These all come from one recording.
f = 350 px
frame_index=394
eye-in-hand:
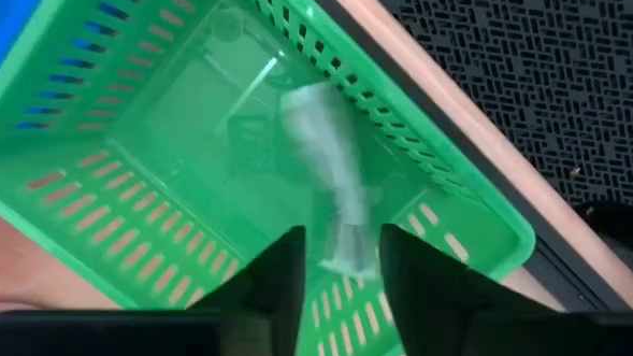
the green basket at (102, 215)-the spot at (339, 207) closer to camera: green basket at (102, 215)
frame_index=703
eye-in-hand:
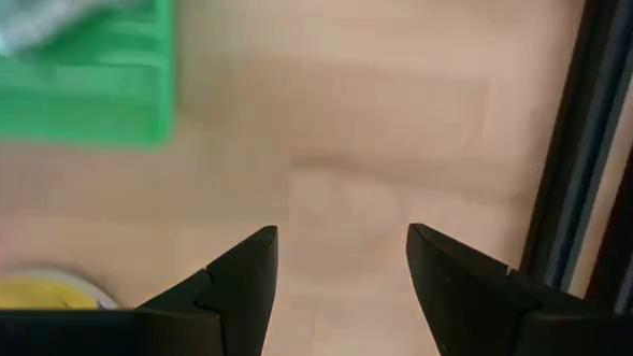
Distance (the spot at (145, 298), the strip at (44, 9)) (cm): 16.0
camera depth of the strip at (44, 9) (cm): 15.5
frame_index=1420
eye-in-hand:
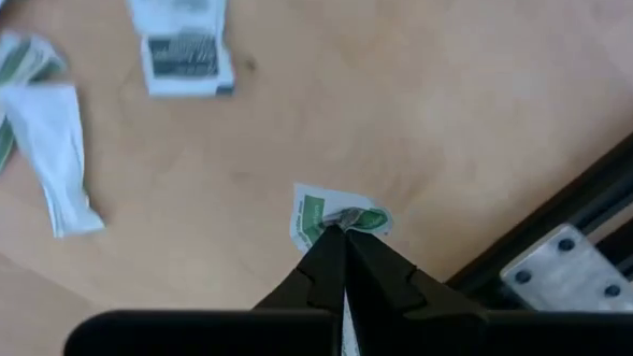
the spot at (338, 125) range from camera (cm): 19.7
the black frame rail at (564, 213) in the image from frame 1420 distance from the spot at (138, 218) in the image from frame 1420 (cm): 26.2
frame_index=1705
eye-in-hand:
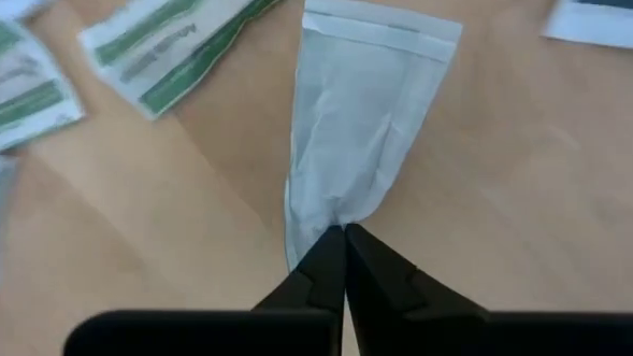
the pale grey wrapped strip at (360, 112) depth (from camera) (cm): 10.8
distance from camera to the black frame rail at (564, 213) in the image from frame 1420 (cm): 21.5
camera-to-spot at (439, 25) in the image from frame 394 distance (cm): 39.3
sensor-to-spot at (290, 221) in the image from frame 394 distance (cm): 16.3
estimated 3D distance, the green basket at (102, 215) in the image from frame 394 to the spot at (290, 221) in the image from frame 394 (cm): 7.7
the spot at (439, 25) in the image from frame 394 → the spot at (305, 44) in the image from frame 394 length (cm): 33.3
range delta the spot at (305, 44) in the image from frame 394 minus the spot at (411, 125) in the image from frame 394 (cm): 2.0
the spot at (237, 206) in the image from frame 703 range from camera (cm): 19.6
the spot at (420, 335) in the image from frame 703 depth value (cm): 23.4
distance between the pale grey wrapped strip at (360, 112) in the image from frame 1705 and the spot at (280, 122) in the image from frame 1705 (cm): 2.5
